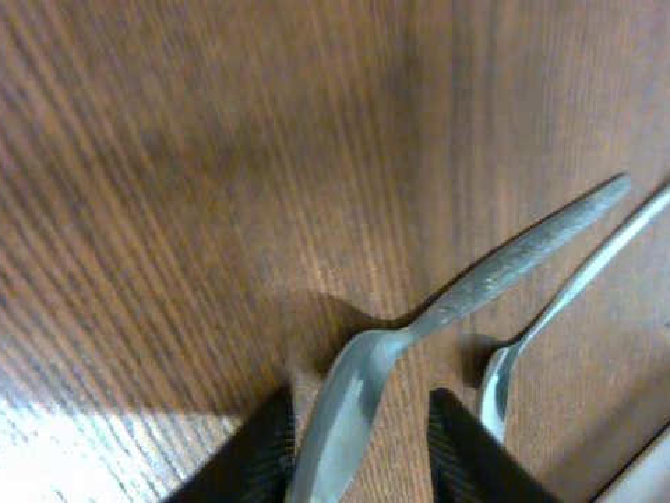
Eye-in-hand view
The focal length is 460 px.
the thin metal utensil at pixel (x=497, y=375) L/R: right
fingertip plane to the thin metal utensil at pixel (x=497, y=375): 3.2 centimeters
